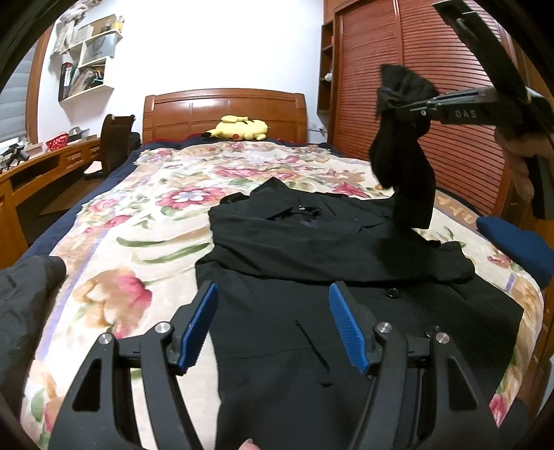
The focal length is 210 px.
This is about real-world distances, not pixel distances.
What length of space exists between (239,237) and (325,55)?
2175 millimetres

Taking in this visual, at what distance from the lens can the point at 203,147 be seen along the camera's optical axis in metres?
1.322

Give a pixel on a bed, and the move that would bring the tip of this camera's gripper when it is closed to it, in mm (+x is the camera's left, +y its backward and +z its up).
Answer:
(137,214), offset (364, -350, 76)

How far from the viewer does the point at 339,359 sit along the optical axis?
0.182 meters

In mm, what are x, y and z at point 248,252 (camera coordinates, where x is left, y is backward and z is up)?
(40, -322, -35)

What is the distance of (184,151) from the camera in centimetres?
125.9

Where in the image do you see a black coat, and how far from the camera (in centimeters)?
[312, 248], 33.7 centimeters

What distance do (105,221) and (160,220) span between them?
0.184 m

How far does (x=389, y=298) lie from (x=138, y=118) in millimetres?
2066

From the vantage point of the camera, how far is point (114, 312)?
21.3cm

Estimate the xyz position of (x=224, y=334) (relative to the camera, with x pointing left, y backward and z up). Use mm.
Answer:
(54, -203, -112)

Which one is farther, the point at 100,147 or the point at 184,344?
the point at 100,147

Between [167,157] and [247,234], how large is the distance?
113.2 centimetres

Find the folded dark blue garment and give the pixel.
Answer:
[516, 242]

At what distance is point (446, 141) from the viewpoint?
681 mm

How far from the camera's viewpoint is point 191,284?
0.283 m

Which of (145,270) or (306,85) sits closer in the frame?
(145,270)

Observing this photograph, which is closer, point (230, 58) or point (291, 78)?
point (230, 58)

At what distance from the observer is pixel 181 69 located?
1.315 metres

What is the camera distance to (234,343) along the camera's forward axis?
7.72 inches
